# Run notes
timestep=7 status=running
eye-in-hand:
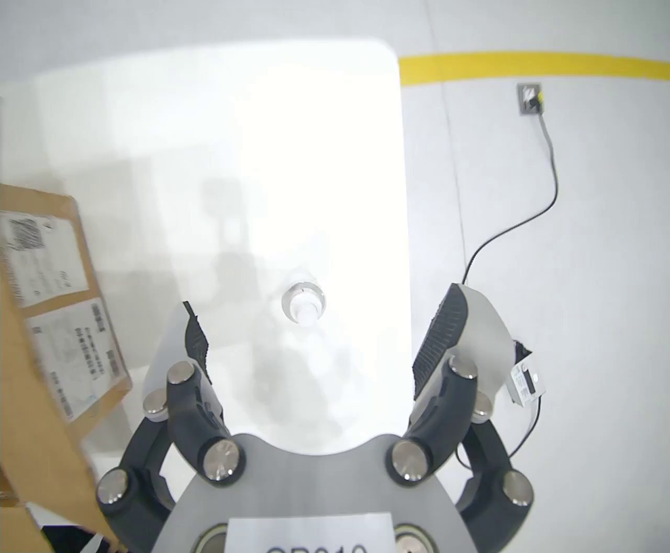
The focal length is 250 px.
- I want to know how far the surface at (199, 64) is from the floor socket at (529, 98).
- Roughly 124.0 cm.
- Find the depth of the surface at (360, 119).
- Roughly 29.6 cm.
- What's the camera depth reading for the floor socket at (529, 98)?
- Roughly 92.5 cm.
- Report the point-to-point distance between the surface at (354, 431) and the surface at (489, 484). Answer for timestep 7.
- Roughly 33.3 cm.
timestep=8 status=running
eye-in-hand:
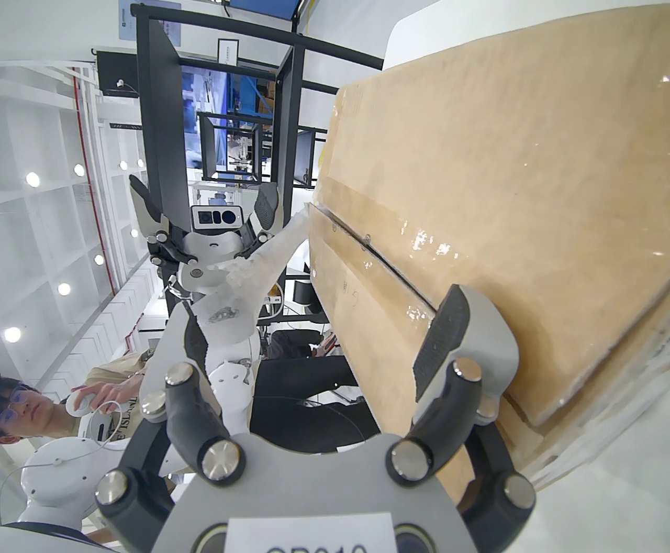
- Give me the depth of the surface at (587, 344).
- Roughly 6.4 cm.
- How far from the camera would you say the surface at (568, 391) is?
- Roughly 6.8 cm.
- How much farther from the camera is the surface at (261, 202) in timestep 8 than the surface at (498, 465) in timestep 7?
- 18.8 cm.
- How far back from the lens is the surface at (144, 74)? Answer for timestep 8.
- Roughly 49.8 cm.
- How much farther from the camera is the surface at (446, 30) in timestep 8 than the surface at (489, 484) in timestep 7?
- 26.0 cm.
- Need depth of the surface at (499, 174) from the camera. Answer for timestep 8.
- Roughly 9.0 cm.
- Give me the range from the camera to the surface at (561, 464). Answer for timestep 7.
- Roughly 110.2 cm.
